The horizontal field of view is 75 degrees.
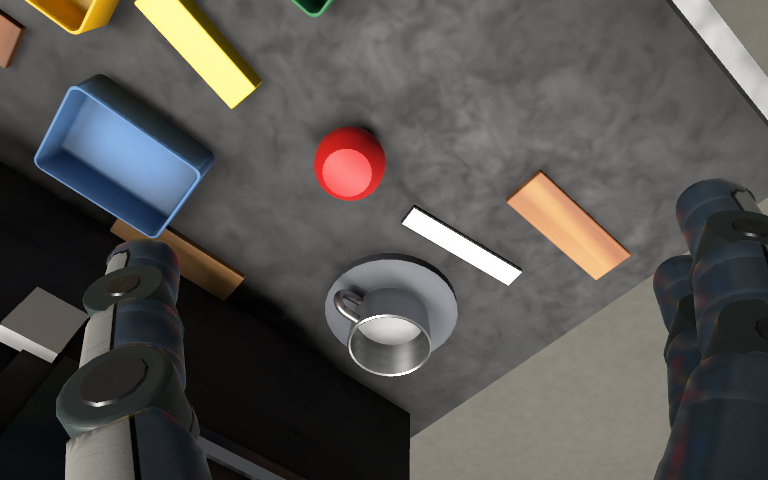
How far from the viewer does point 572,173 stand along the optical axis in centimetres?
54.3

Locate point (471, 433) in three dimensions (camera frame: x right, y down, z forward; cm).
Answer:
(39.0, 86.2, 223.5)

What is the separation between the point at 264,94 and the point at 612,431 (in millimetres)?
2236

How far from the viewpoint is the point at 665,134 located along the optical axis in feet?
1.690

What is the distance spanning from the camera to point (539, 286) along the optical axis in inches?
24.65

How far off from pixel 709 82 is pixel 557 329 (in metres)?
0.334

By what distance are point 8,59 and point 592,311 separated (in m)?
0.709

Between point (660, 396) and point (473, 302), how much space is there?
182.5 centimetres

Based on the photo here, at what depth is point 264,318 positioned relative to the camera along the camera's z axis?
67.6 cm

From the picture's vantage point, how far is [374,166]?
48.8cm

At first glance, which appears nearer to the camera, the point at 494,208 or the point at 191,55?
the point at 191,55

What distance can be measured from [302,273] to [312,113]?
0.208 metres

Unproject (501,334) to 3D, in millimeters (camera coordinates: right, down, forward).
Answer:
(157, 126, 672)

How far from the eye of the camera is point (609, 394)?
2061mm

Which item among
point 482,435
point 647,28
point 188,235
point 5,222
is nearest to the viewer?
point 647,28

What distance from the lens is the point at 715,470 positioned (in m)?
0.051

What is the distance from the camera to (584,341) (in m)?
1.912

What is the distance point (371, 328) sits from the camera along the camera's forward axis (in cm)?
64.5

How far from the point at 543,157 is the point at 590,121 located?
5.7 centimetres

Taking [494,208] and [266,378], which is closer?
[494,208]

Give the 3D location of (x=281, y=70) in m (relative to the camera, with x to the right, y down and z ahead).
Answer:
(-0.102, -0.168, 0.499)

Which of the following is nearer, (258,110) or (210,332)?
(258,110)

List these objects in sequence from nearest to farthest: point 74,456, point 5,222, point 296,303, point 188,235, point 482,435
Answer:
point 74,456 → point 5,222 → point 188,235 → point 296,303 → point 482,435
